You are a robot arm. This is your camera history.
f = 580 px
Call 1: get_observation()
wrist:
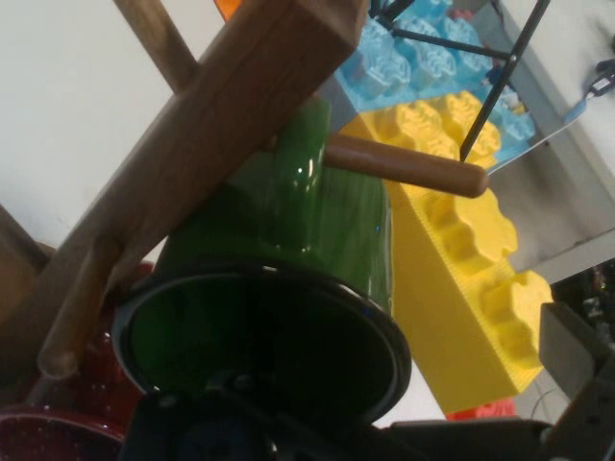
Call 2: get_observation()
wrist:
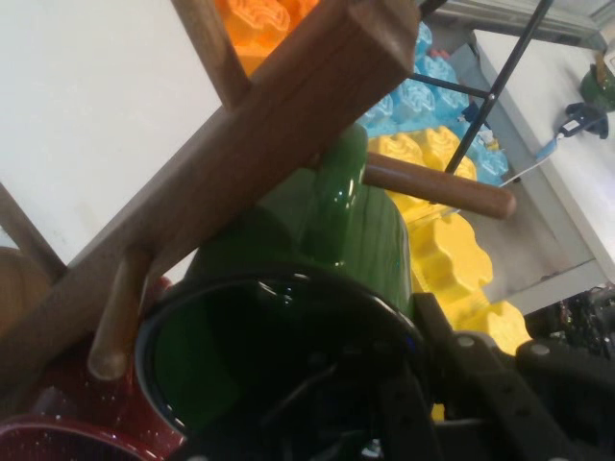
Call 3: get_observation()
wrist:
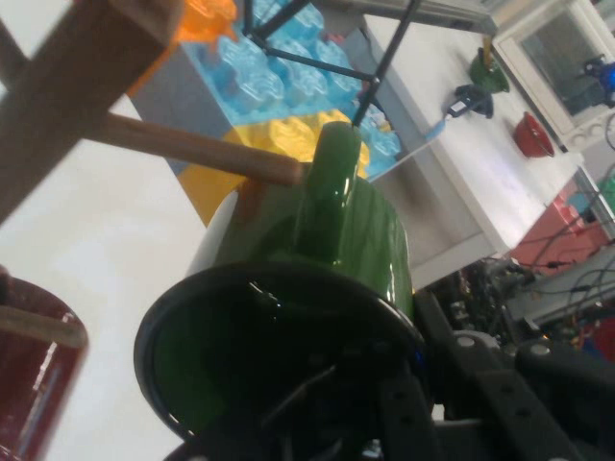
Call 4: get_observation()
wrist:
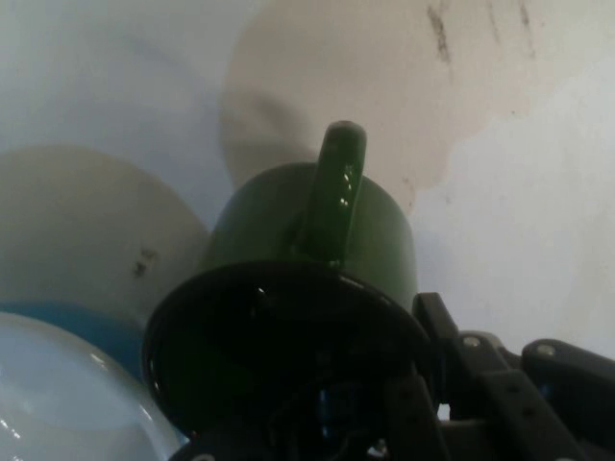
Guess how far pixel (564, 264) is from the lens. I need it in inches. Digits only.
9.6

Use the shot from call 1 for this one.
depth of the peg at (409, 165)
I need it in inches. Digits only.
6.3

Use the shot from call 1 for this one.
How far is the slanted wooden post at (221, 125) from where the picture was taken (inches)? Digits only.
5.9

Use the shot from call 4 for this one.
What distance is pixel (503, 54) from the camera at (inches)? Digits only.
8.7

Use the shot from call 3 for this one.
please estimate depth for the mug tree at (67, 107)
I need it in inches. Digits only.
6.3

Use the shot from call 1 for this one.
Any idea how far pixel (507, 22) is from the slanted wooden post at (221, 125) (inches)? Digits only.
54.3

